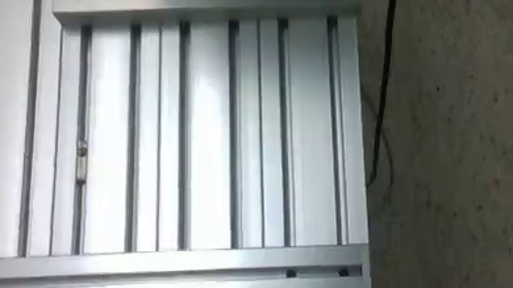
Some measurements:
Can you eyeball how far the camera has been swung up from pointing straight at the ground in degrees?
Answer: 16
